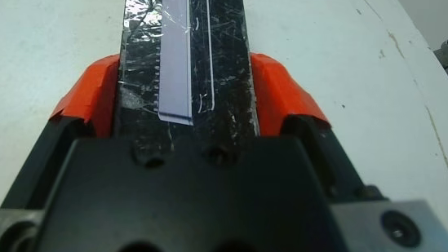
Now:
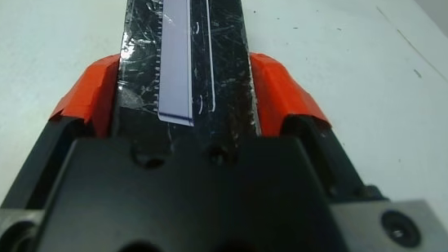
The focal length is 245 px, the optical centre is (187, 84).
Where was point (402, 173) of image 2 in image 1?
[320, 59]
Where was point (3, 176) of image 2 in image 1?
[72, 17]
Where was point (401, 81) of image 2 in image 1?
[341, 16]
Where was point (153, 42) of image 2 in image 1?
moved
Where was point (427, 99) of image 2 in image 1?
[357, 29]
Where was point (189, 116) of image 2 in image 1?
moved
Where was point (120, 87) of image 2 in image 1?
moved
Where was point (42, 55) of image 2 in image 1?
out of view
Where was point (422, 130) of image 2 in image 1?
[345, 43]
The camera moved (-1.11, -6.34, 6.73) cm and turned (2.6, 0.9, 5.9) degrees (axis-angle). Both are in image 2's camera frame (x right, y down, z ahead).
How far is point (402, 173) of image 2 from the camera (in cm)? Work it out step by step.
Match in image 1: (320, 59)
Lens distortion: small
Corrected for the turn = (320, 59) rotated by (-2.6, -0.9, -5.9) degrees = (312, 57)
Shift in y = 57 - 173 = -116 px
Pixels from centre = 57 - 84 = -27 px
Depth = (focal length · move down - pixels from centre · move ahead) / shift = (245 · (-6.34) - (-27) · 6.73) / (-116) = (-1553.3 - (-181.71)) / (-116) = -1371.59 / (-116) = 11.8 cm
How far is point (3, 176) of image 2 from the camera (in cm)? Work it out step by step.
Match in image 1: (72, 17)
Lens distortion: small
Corrected for the turn = (72, 17) rotated by (-2.6, -0.9, -5.9) degrees = (63, 41)
Shift in y = 41 - 176 = -135 px
Pixels from centre = 41 - 84 = -43 px
Depth = (focal length · move down - pixels from centre · move ahead) / shift = (245 · (-6.34) - (-43) · 6.73) / (-135) = (-1553.3 - (-289.39)) / (-135) = -1263.91 / (-135) = 9.4 cm
